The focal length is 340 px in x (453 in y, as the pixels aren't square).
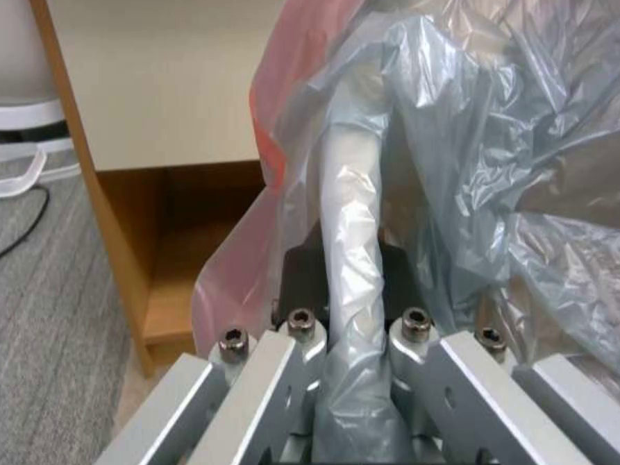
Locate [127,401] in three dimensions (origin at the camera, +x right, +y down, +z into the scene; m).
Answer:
(-0.270, 0.188, 0.496)

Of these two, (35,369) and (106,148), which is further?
(35,369)

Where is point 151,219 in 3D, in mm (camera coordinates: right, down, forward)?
(-264, -16, 561)

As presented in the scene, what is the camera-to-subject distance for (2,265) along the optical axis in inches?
25.32

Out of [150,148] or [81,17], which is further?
[150,148]

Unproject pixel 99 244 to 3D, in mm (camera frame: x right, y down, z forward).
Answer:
(-435, 19, 695)

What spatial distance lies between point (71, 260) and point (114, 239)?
354 mm

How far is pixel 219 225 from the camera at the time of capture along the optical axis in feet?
2.12

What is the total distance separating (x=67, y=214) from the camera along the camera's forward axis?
2.452 ft

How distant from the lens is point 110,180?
398 millimetres

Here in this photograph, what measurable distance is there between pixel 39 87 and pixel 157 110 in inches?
29.30

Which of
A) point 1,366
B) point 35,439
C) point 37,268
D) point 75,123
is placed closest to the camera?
point 75,123

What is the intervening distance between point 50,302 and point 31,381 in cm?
12.7

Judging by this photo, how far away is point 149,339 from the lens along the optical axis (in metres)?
0.49

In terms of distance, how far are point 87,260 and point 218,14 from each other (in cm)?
54.1

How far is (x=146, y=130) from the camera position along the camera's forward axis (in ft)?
1.14

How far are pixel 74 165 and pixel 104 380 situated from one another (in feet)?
1.69

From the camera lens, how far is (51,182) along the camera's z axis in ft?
2.67

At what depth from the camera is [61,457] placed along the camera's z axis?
17.46 inches

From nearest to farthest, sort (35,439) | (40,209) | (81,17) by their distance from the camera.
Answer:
(81,17)
(35,439)
(40,209)

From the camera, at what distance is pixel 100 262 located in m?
0.67

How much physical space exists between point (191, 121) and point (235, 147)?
0.05 metres
